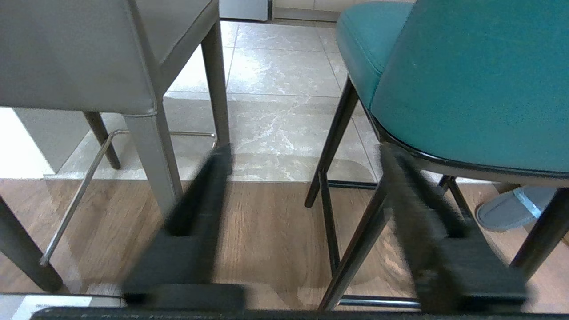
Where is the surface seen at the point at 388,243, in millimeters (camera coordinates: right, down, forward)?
(299, 237, 837)

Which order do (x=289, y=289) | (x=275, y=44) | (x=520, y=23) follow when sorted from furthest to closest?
(x=275, y=44) > (x=289, y=289) > (x=520, y=23)

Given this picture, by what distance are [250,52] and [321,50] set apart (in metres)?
0.45

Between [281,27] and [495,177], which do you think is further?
[281,27]

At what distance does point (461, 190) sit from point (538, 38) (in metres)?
0.94

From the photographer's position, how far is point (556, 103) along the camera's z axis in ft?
0.75

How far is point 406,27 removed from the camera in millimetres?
253

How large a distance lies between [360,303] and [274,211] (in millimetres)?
377

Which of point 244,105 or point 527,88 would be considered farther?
point 244,105

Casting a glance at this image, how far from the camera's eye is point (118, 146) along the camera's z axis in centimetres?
104.1

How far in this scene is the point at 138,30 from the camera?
288 millimetres

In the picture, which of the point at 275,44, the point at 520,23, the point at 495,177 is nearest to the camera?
the point at 520,23

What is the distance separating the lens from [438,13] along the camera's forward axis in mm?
218

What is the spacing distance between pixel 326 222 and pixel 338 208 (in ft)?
0.91

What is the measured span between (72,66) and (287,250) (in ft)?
2.13

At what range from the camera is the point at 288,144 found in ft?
3.64

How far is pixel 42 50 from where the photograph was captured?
11.15 inches

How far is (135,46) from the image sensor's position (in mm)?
291

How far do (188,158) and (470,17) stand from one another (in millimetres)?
945

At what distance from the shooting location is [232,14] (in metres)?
2.09

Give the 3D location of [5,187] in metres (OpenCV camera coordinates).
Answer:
(-0.862, 0.075, 0.871)

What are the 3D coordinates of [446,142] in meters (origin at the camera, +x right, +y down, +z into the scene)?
(0.159, -0.020, 0.282)
